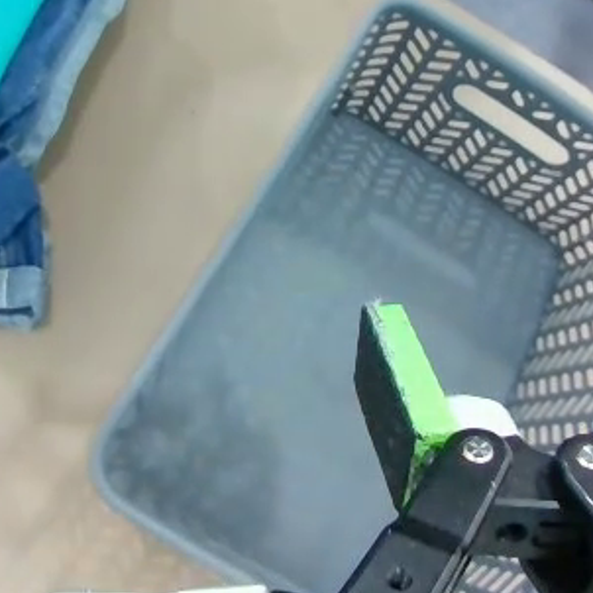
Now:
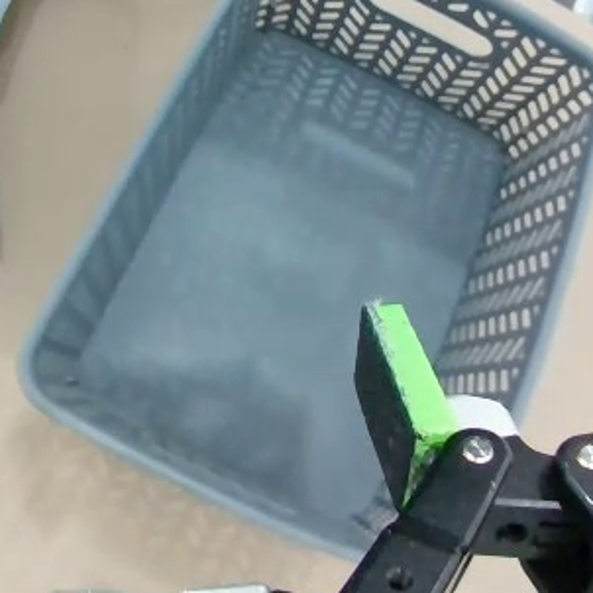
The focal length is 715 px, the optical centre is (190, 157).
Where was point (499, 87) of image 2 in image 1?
[567, 195]
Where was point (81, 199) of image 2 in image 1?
[139, 270]
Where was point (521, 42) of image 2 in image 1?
out of view
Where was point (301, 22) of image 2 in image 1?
[376, 109]
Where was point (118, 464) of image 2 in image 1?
[155, 545]
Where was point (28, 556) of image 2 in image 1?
out of view
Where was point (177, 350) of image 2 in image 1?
[227, 435]
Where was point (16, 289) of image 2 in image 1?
[64, 358]
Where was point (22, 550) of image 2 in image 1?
out of view
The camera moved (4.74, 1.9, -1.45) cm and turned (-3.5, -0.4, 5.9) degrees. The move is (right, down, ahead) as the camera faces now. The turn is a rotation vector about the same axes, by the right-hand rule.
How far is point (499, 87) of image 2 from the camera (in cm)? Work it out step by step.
Match in image 1: (567, 195)
Lens distortion: too large to triangulate
Depth: about 43.3 cm
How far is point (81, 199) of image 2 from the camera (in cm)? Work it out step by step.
Match in image 1: (139, 270)
Lens distortion: small
With the camera's turn undone = (139, 270) rotated by (3.5, 0.4, -5.9) degrees = (154, 230)
Parallax in x = 154 - 81 = 73 px
Pixels from centre = 154 - 190 = -36 px
Depth = (focal length * move right - pixels from centre * move ahead) / parallax = (715 * 4.74 - (-36) * (-1.45)) / 73 = (3389.1 - 52.2) / 73 = 3336.9 / 73 = 45.7 cm
